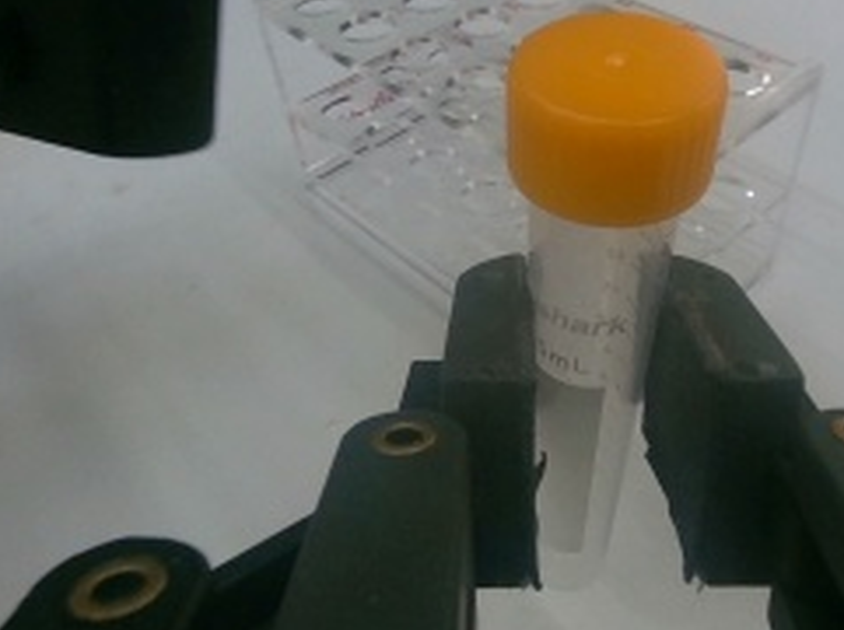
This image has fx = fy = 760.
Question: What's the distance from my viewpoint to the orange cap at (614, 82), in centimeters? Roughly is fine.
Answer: 6

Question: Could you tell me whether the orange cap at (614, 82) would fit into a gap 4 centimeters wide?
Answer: yes

